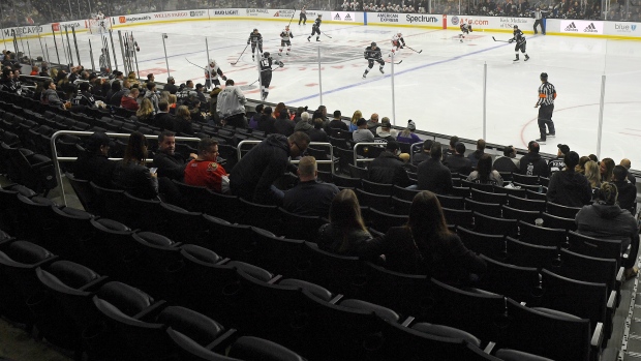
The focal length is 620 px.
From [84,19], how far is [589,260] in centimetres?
3469

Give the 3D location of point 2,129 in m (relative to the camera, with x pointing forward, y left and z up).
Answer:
(8.49, 4.35, 0.69)

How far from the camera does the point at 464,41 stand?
25312 mm

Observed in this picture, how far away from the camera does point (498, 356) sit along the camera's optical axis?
3.02 m

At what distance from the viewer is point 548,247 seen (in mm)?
4781

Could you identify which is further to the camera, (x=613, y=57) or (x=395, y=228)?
(x=613, y=57)

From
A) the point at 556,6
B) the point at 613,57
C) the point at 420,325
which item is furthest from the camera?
the point at 556,6

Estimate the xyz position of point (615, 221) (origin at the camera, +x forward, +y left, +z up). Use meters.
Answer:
(5.41, -2.58, -0.36)

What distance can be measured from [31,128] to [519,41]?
16.5m

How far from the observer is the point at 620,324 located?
509 cm

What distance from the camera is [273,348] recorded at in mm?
2887

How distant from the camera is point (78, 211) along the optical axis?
478cm

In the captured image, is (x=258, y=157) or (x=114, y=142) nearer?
(x=258, y=157)

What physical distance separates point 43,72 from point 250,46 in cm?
943

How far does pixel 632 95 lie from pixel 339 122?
6.40m

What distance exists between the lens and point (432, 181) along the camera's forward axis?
6969 mm

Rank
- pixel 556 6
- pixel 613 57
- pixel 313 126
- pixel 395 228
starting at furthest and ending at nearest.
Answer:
pixel 556 6
pixel 613 57
pixel 313 126
pixel 395 228

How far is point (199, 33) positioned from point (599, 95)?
77.7 feet

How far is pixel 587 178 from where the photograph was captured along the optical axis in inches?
293

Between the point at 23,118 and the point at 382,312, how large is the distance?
7585mm

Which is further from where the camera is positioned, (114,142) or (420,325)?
(114,142)

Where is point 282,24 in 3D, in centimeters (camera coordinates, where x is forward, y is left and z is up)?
(3591, 218, 904)

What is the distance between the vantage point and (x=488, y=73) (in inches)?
692
